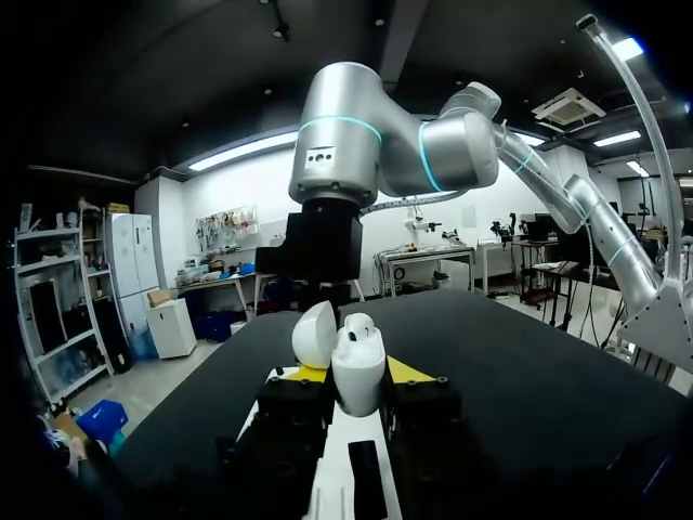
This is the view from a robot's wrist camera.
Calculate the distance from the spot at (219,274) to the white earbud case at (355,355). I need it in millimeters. 3159 millimeters
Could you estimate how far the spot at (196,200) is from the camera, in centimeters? 293 centimeters
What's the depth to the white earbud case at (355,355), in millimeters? 97 millimeters
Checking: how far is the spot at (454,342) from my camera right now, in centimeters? 37 centimeters
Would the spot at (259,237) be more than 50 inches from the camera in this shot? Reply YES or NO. YES
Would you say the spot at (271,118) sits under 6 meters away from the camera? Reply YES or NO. YES
